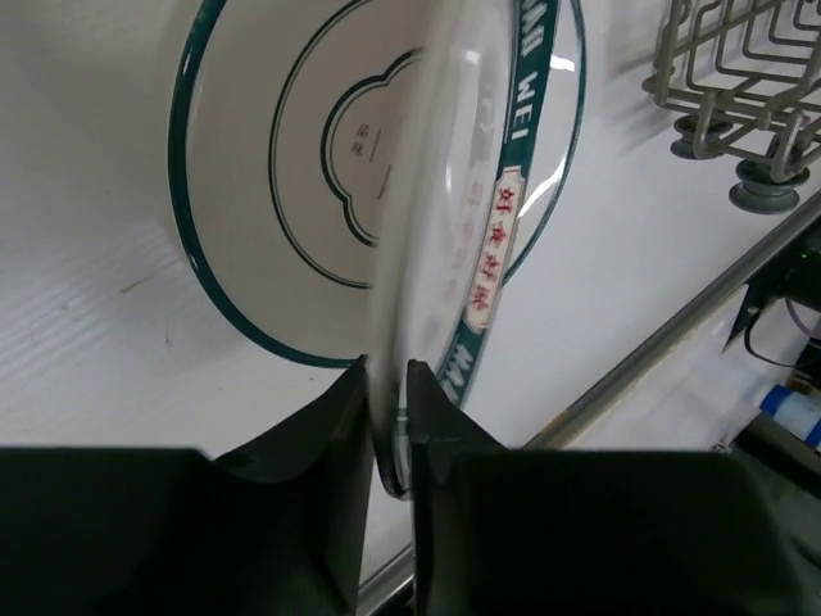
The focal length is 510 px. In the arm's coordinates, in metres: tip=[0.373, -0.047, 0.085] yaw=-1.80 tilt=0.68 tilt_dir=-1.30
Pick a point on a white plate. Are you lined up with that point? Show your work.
White plate: at (291, 89)
Where the gripper would land if lowered straight down: (290, 274)
Gap right in the picture ≈ 0.007 m
Gap up in the picture ≈ 0.068 m
Picture right, in the arm's axes = (cos(yaw), sin(yaw)) = (cos(-1.80), sin(-1.80)) = (-0.227, -0.974)
Picture up, in the arm's axes = (-sin(yaw), cos(yaw)) = (0.974, -0.227)
Move = gap right × picture right + gap up × picture up = 0.007 × (-0.227, -0.974) + 0.068 × (0.974, -0.227) = (0.065, -0.022) m
New position = tip + move = (0.373, -0.047) + (0.065, -0.022) = (0.438, -0.069) m
Length of the move = √(0.065² + (-0.022)²) = 0.069 m
Lined up (within 0.02 m)? 0.069 ≥ 0.02, so no
